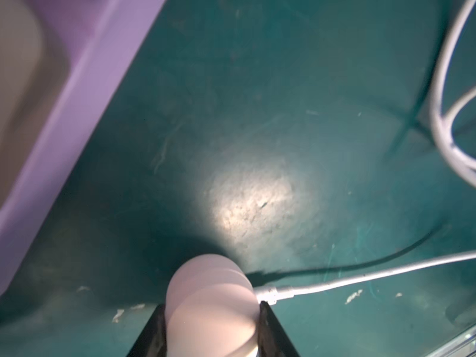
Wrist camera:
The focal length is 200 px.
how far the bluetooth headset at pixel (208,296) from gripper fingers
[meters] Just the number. 0.024
